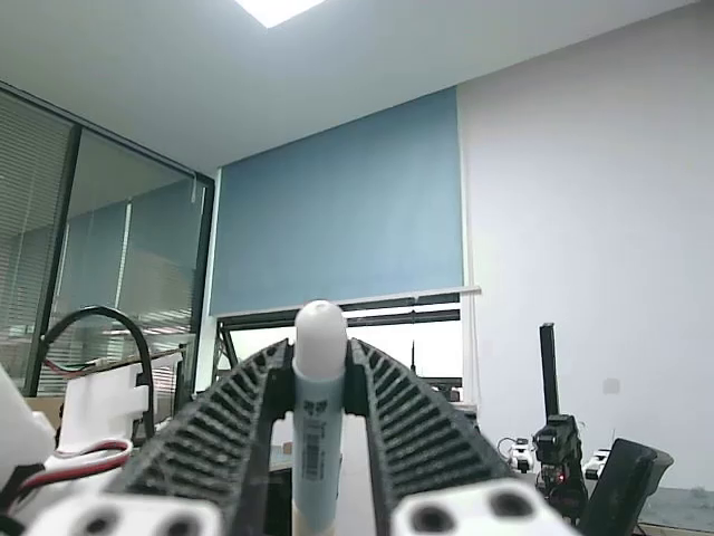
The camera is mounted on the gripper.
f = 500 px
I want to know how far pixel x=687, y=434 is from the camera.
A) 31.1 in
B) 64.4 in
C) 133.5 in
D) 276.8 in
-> B) 64.4 in
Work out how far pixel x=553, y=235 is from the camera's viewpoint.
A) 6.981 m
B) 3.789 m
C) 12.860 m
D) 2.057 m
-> D) 2.057 m
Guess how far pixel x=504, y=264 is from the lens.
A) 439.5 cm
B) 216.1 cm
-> B) 216.1 cm
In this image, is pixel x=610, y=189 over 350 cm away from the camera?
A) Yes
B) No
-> B) No
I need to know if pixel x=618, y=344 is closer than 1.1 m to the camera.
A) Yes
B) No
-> B) No
